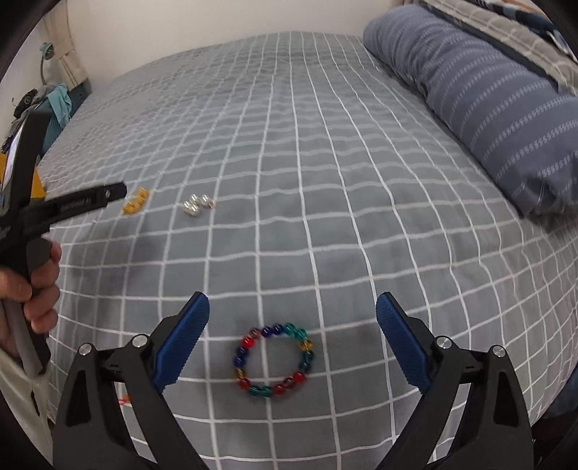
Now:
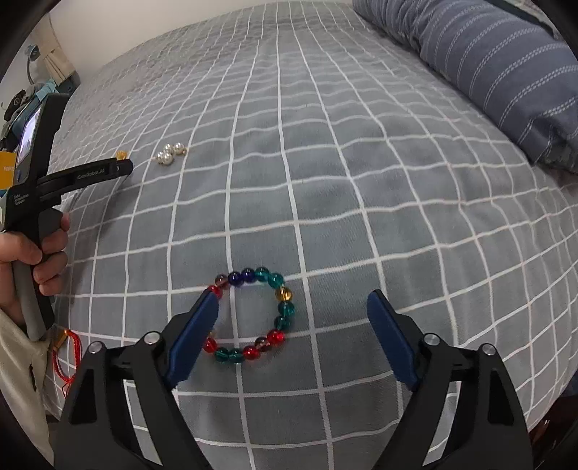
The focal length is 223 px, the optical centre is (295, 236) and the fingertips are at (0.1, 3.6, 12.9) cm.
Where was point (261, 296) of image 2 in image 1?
[288, 346]
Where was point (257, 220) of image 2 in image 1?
[284, 283]
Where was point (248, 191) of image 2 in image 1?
[276, 256]
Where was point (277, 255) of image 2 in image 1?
[302, 314]
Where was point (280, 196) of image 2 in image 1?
[303, 264]
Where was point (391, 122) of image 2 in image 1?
[398, 190]
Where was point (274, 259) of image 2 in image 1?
[299, 317]
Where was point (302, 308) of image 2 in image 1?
[320, 356]
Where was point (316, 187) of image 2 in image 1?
[333, 256]
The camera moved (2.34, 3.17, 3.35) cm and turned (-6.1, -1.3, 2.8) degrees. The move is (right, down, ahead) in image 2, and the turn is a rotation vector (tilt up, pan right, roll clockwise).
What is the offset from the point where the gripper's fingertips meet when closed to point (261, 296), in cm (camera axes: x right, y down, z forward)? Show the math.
Match in image 1: (288, 346)
Lens distortion: small
Corrected for the turn = (288, 346) rotated by (6.1, 1.3, -2.8) degrees = (298, 318)
Parallax in x = 298 - 261 = 37 px
Pixels from centre = 298 - 295 = 3 px
Depth = (focal length * move right - pixels from centre * move ahead) / parallax = (223 * 2.34 - 3 * 3.35) / 37 = (521.82 - 10.05) / 37 = 511.77 / 37 = 13.8 cm
Right of the camera ~ -2.2 cm
Down from the camera ~ 3.9 cm
From the fingertips = (right, down, depth) - fingertips = (-2.2, 3.9, 13.8) - (0.1, 3.6, 12.9) = (-2.3, 0.3, 0.9) cm
Between the fingers? maybe
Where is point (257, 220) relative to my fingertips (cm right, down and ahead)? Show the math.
Match in image 1: (284, 283)
Lens distortion: small
Corrected for the turn = (284, 283) rotated by (6.1, 1.3, -2.8) degrees = (291, 259)
Parallax in y = 259 - 220 = 39 px
Pixels from centre = 259 - 236 = 23 px
Depth = (focal length * move down - pixels from centre * move ahead) / parallax = (223 * 3.17 - 23 * 3.35) / 39 = (706.91 - 77.05) / 39 = 629.86 / 39 = 16.2 cm
Right of the camera = (x - centre x) * depth / focal length = (257 - 295) * 16.2 / 223 = -2.8 cm
Down from the camera = (y - centre y) * depth / focal length = (220 - 236) * 16.2 / 223 = -1.2 cm
From the fingertips = (right, down, depth) - fingertips = (-2.8, -1.2, 16.2) - (0.1, 3.6, 12.9) = (-2.9, -4.8, 3.3) cm
Between the fingers? no
